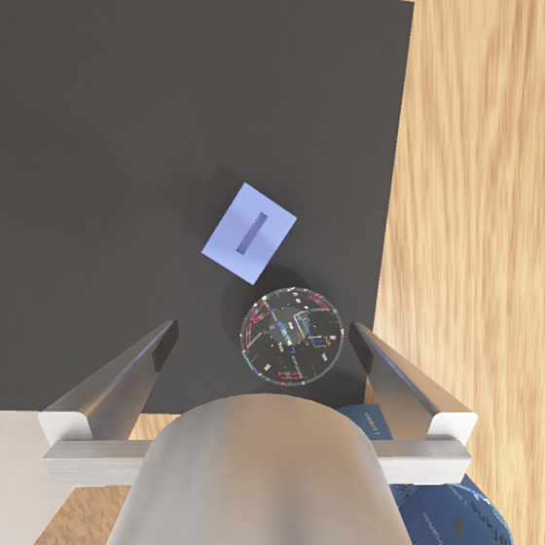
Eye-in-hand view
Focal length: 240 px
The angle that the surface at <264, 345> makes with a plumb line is 42 deg.
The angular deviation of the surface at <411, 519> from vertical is 12 deg.
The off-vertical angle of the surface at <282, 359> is 42 deg.
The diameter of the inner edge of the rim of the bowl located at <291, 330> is 85 millimetres.
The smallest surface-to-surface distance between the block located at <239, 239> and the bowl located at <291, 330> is 14 millimetres.
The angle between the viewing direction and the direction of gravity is 9 deg.
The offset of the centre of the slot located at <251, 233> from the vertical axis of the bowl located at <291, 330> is 96 millimetres.
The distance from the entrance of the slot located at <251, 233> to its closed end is 6 millimetres.
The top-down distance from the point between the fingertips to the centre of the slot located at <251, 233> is 57 millimetres.
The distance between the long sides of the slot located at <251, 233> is 7 millimetres.
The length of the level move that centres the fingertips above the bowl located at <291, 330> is 42 millimetres.
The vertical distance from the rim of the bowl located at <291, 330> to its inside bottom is 28 millimetres.
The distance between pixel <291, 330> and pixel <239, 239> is 105 millimetres.
